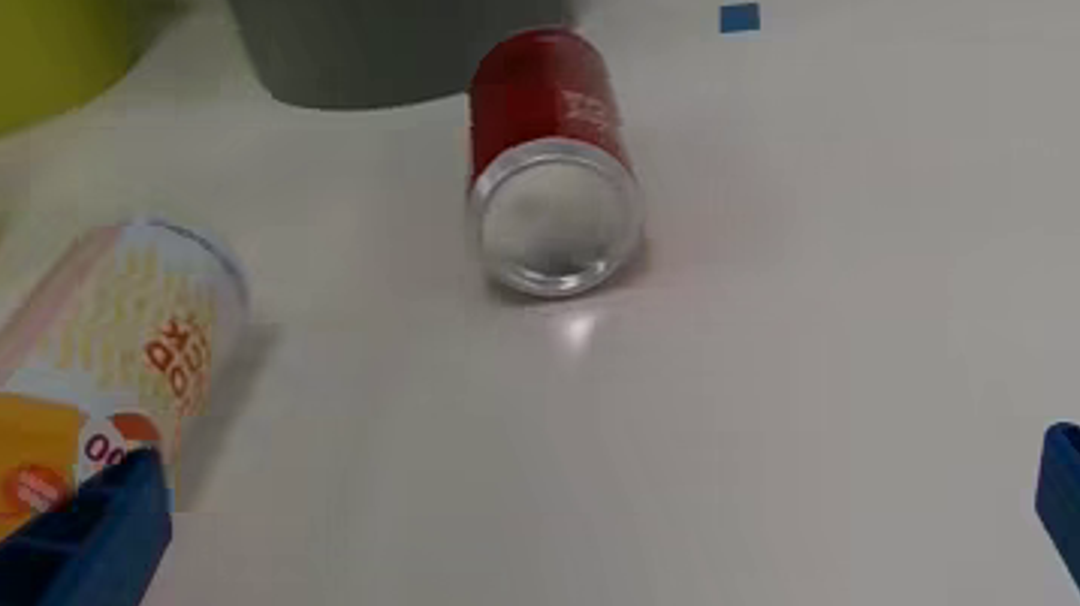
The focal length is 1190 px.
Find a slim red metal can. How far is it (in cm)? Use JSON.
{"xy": [553, 158], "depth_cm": 34.0}
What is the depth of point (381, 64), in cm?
51.5
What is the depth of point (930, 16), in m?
0.536
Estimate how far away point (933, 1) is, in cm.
55.1
